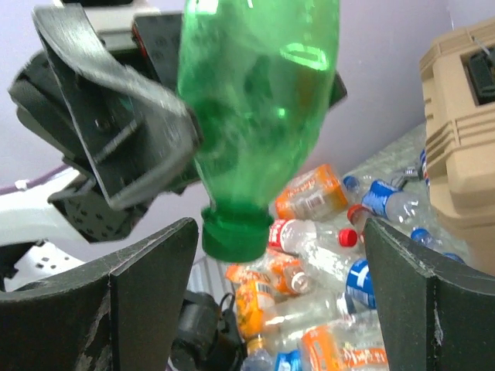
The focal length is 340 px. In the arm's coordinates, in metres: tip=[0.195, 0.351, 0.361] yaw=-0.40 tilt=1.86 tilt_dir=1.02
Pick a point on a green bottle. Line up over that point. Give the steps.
Green bottle: pixel (259, 45)
Where the gripper would land: (280, 226)
Gap right in the picture ≈ 0.027 m (as if seen from straight overhead; perspective puts the point's pixel left of the landing spot)
Gap up in the picture ≈ 0.000 m
Picture right, in the arm's axes = (cos(yaw), sin(yaw)) = (cos(-0.40), sin(-0.40)) = (0.921, -0.389)
Picture up, in the arm's axes = (-sin(yaw), cos(yaw)) = (0.389, 0.921)
Move = gap right × picture right + gap up × picture up = 0.027 × (0.921, -0.389) + 0.000 × (0.389, 0.921) = (0.025, -0.011) m
Goal = tip + move = (0.195, 0.351) + (0.025, -0.011) = (0.220, 0.340) m
Length of the move = √(0.025² + (-0.011)²) = 0.027 m
Already lined up (within 0.02 m)? 0.027 ≥ 0.02, so no
